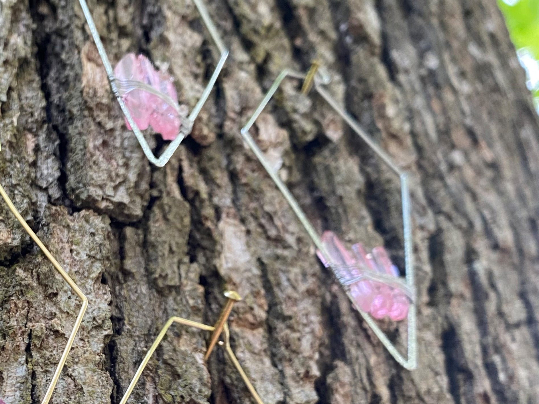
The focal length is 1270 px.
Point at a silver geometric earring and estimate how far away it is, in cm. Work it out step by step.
Location: (356, 267)
Opposite edges: (280, 73), (414, 368)
Size in pixels = √((414 − 280)² + (368 − 73)²) = 324 px
True size ≈ 5.2 cm
Distance from the camera = focal length × true size / size in pixels = 1270 × 5.2 / 324 = 20.4 cm
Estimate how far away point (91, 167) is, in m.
0.187
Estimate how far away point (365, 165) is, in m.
0.227
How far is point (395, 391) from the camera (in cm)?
19.8
